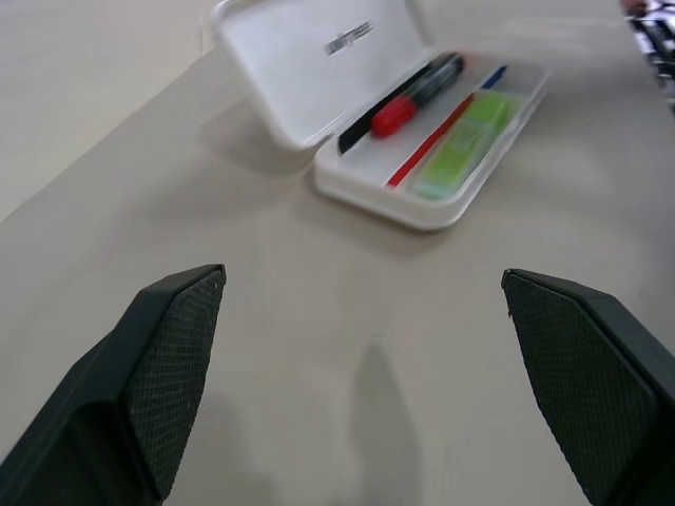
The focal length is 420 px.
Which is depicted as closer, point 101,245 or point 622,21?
point 101,245

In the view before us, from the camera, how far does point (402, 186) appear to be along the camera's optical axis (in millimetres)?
220

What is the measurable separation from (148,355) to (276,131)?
186mm

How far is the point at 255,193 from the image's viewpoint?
0.792ft

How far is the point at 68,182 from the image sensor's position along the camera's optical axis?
0.888 feet

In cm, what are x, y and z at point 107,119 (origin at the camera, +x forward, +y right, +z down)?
(33.6, -18.5, -10.9)

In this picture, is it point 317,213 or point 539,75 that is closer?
point 317,213

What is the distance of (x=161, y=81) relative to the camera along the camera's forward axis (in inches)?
15.10

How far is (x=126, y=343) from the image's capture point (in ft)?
0.213

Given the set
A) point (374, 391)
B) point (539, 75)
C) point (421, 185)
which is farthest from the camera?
point (539, 75)

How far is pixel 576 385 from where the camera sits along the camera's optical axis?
0.073 m

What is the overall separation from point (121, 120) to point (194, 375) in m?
0.317

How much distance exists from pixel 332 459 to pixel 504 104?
23.7 centimetres

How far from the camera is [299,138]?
23.4 cm

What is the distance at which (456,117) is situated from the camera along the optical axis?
10.18 inches

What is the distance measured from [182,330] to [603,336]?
72 mm

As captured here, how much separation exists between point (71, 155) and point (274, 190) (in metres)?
0.167

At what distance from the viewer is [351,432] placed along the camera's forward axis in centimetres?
14.2

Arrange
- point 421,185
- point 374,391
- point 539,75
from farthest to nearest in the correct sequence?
point 539,75 → point 421,185 → point 374,391

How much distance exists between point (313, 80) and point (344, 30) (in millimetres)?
41

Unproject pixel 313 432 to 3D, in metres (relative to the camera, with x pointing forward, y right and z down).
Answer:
(0.142, -0.007, 0.061)

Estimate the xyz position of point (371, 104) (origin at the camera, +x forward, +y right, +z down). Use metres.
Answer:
(0.259, 0.023, -0.093)

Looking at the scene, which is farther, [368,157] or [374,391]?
[368,157]
